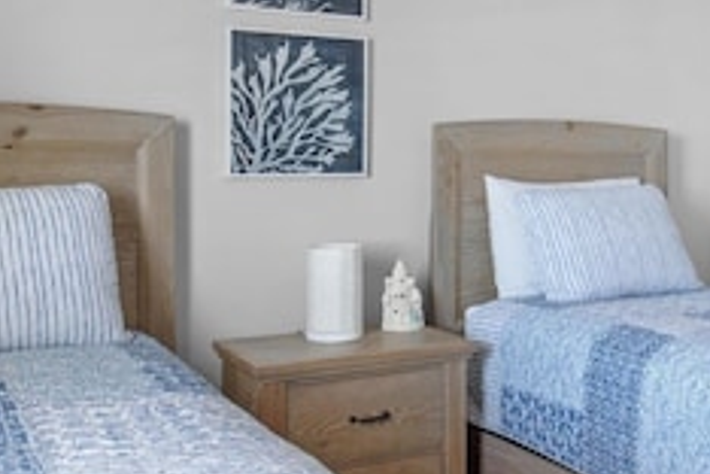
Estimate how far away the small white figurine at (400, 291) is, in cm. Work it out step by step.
Edge pixels: (401, 258), (400, 333)
Real span ~ 22.8 cm
Span in the image = sqrt((401 - 400)**2 + (333 - 258)**2) = 75 px
Focal length ~ 930 px
Distance = focal length * real span / span in the image = 930 * 22.8 / 75 = 282.7 cm
